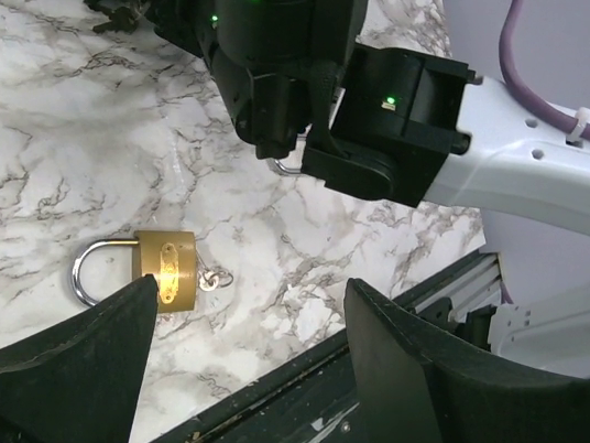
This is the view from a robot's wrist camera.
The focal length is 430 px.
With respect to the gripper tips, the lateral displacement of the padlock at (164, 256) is 7.8 cm to the left.
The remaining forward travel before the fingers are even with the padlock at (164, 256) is 12.8 cm.
